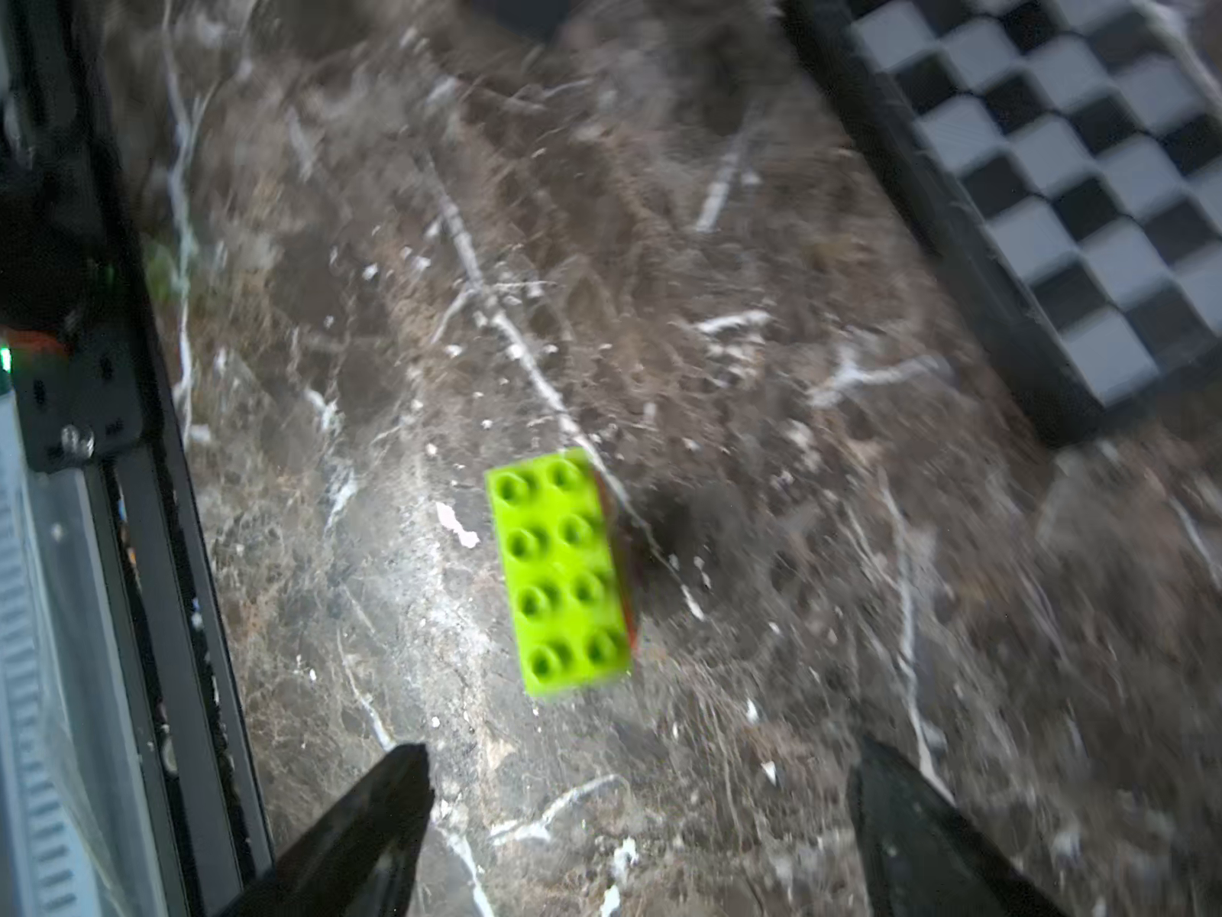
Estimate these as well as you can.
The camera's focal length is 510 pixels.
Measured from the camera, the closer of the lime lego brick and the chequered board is the lime lego brick.
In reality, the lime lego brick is 0.032 m wide.
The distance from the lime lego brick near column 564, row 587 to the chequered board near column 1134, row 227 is 0.323 m.
